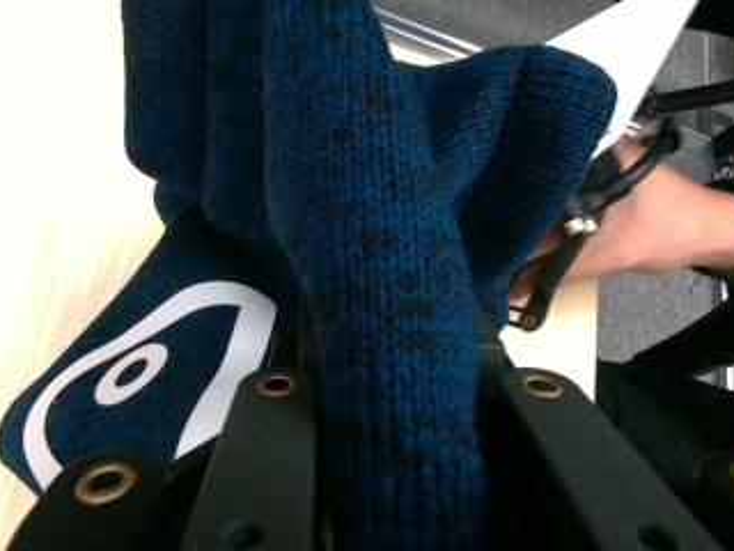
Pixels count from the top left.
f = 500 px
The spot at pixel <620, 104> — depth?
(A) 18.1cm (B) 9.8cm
(A)
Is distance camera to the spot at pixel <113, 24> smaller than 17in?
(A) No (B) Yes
(B)
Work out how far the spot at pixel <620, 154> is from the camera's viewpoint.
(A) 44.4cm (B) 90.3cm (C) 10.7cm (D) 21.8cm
(D)
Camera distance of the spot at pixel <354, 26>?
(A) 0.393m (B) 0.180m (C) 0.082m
(C)
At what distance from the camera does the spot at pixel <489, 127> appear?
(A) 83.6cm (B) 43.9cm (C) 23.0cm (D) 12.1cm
(D)
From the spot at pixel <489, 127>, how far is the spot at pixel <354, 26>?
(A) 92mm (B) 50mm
(B)
